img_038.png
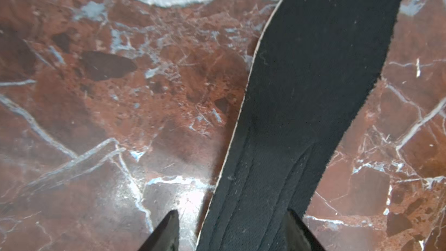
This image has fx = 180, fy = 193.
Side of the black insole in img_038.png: right.
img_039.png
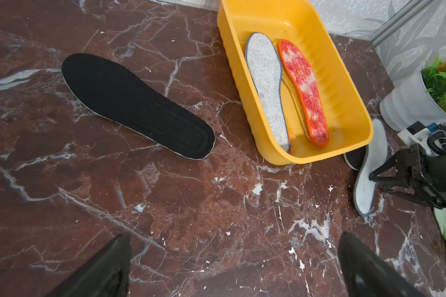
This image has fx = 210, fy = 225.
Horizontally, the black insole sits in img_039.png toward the left.
